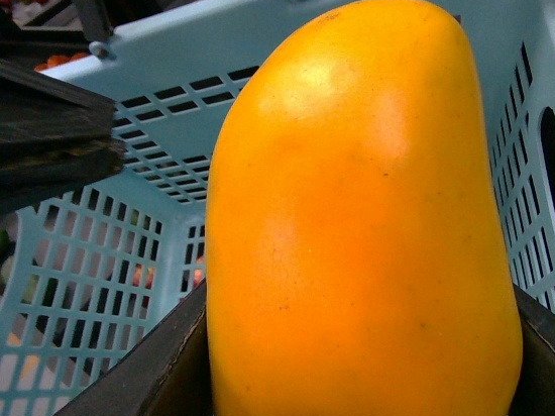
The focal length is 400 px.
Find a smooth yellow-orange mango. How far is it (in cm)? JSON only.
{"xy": [361, 303], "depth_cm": 6.1}
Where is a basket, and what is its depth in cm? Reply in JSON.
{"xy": [79, 302], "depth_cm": 29.4}
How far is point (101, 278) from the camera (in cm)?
31.5
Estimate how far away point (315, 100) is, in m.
0.066
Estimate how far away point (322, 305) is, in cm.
6.1
